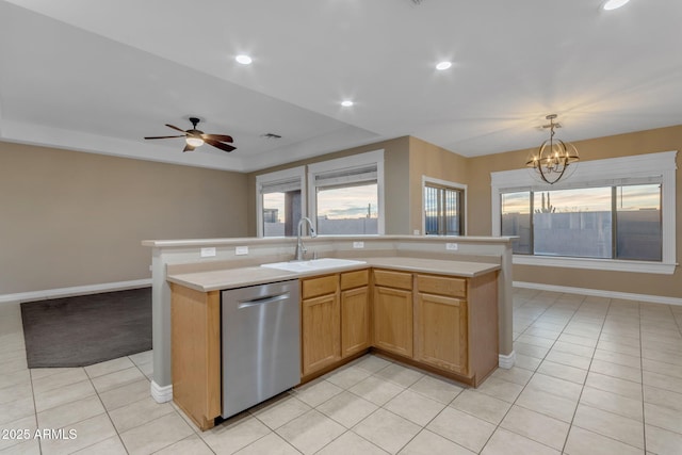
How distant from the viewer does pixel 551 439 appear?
5.92 ft

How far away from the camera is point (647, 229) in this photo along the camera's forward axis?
488 cm

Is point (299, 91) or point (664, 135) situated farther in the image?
point (664, 135)

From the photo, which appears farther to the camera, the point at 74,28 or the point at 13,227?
the point at 13,227

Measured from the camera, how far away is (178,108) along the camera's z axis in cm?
422

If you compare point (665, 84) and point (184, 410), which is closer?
point (184, 410)

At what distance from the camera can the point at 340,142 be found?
17.8ft

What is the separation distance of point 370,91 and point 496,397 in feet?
10.1

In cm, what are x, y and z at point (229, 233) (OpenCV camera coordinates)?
(-282, 16, 772)

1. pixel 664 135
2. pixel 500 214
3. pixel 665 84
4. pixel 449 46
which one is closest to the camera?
pixel 449 46

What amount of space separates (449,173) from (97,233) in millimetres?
6812

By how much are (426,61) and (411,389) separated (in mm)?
2786

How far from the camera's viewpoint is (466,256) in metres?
2.93

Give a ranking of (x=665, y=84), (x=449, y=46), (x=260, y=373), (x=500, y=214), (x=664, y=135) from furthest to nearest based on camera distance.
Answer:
(x=500, y=214) → (x=664, y=135) → (x=665, y=84) → (x=449, y=46) → (x=260, y=373)

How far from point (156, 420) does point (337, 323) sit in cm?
141

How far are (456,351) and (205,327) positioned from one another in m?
1.84

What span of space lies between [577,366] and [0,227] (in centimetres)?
803

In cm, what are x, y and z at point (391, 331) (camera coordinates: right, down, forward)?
(46, 95, 278)

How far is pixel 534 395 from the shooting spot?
2268 millimetres

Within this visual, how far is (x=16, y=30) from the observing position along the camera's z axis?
8.29ft

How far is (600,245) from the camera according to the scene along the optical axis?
5.29 m

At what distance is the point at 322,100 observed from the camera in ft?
11.6

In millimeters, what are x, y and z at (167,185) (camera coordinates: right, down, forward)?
(-3763, -903, 6633)
